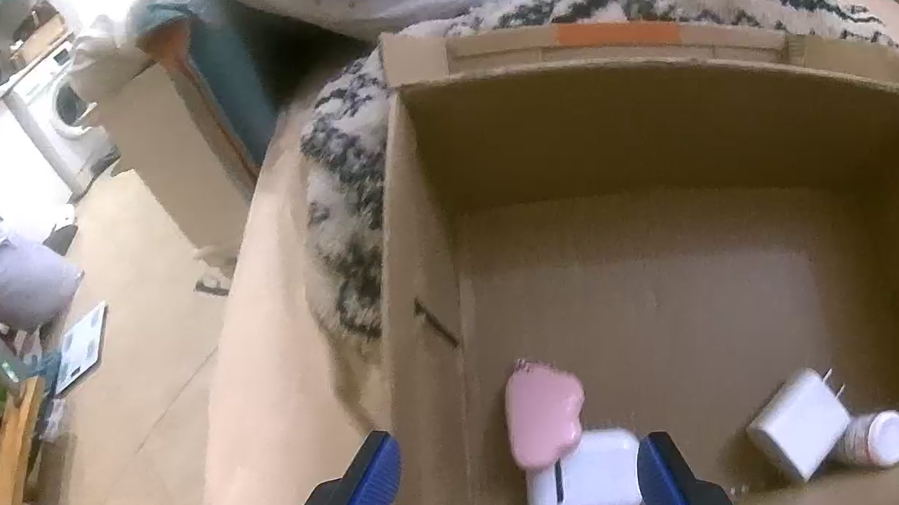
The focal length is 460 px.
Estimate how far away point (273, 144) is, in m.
0.433
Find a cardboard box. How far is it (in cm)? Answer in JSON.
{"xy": [682, 216], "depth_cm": 24.9}
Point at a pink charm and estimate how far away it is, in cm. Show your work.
Pixel: (546, 397)
Opposite edges: (506, 415), (579, 415)
Apparent span = 579 - 506 = 73 px
Actual span ≈ 3.3 cm
Depth = focal length * actual span / apparent span = 460 * 3.3 / 73 = 20.8 cm
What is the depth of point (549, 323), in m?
0.239
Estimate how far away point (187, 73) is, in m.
0.310
